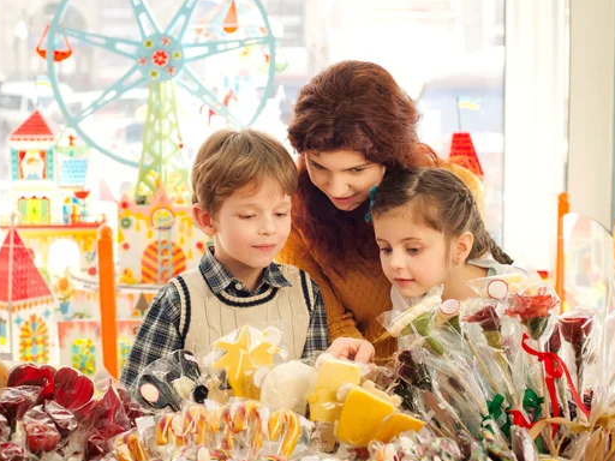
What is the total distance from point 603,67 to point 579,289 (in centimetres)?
100

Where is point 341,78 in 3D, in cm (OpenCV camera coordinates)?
(7, -32, 166)

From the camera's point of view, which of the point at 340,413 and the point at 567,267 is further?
the point at 567,267

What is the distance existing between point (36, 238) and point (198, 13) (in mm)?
1200

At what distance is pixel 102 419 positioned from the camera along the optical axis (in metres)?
0.98

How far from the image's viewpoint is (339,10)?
11.6ft

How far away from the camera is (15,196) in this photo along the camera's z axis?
308 centimetres

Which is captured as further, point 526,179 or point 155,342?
point 526,179

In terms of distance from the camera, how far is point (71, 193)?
310cm

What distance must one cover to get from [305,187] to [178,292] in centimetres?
45

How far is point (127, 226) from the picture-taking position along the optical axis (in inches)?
109

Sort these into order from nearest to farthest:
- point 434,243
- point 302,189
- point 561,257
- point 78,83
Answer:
1. point 434,243
2. point 302,189
3. point 561,257
4. point 78,83

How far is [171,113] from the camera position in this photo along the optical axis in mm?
2972

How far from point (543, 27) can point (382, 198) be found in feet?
7.44

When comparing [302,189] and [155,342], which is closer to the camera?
[155,342]

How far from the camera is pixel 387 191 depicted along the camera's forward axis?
1585 millimetres

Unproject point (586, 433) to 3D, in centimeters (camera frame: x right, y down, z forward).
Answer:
(36, 26, 102)

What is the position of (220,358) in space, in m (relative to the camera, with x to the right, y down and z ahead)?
(-0.12, 0.18, 1.12)

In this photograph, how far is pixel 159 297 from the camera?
1570mm

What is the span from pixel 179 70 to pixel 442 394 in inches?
84.2

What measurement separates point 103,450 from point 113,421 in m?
0.05

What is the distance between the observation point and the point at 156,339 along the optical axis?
1526 mm

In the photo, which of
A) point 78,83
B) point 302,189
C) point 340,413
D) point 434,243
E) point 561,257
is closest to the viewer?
point 340,413
